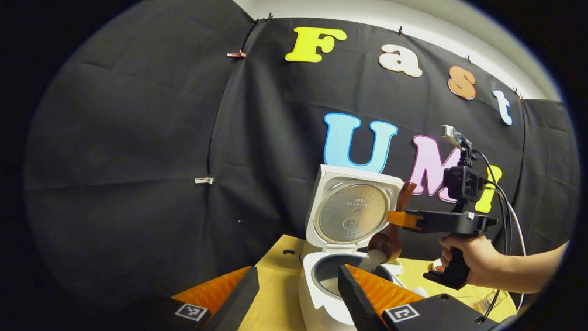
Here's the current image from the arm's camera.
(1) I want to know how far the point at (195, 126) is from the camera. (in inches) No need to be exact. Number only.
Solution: 28
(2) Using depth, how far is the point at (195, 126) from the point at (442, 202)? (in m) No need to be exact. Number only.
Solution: 1.20
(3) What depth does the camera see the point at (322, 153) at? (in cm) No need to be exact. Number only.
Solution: 81
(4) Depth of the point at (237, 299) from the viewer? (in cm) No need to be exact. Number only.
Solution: 8
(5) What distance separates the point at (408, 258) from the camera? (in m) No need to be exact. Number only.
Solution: 0.71
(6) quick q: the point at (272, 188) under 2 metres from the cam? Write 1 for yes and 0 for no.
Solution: 1
